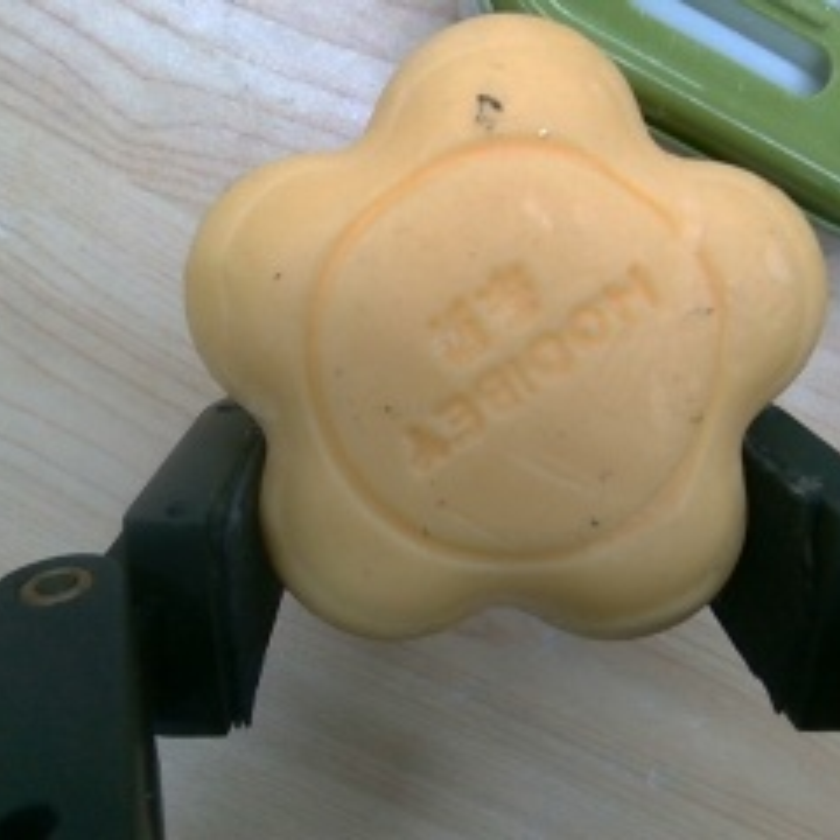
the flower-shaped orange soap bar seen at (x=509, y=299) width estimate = 0.062 m
